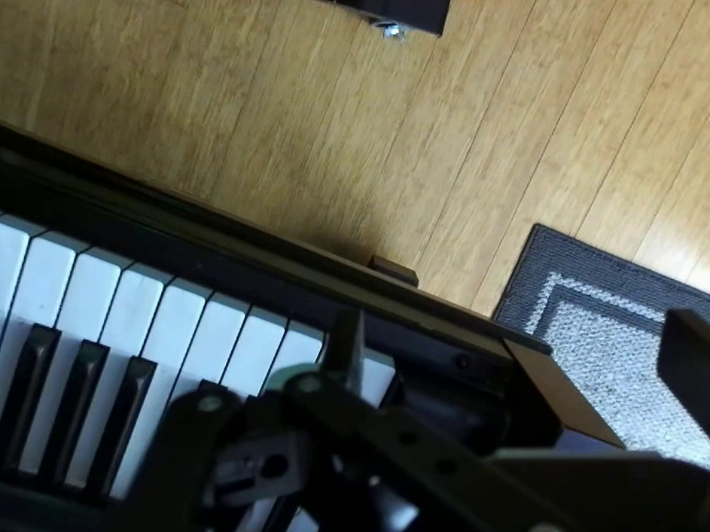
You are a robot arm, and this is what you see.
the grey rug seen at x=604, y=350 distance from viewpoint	118 cm
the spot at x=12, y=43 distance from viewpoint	103 cm
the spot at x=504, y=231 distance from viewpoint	112 cm
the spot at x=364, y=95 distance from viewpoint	106 cm
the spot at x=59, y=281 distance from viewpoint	32 cm
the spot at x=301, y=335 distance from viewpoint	34 cm
